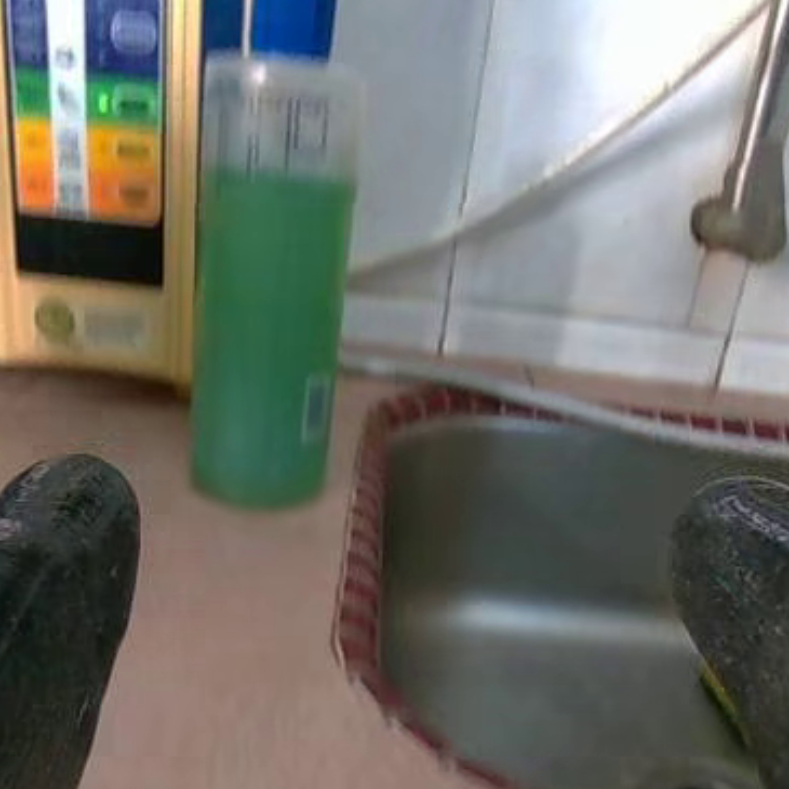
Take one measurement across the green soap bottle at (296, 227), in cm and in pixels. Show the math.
Physical size ~ 5.7 cm
Edge pixels: (199, 222), (350, 231)
Size in pixels = sqrt((350 - 199)**2 + (231 - 222)**2) = 151 px
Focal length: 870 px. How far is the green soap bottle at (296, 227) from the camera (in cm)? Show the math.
Depth = focal length * physical size / size in pixels = 870 * 5.7 / 151 = 32.8 cm
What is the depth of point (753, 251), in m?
0.493
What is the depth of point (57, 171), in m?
0.391
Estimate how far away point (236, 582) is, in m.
0.309
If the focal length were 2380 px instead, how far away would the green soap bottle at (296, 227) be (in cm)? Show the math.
Depth = focal length * physical size / size in pixels = 2380 * 5.7 / 151 = 89.8 cm
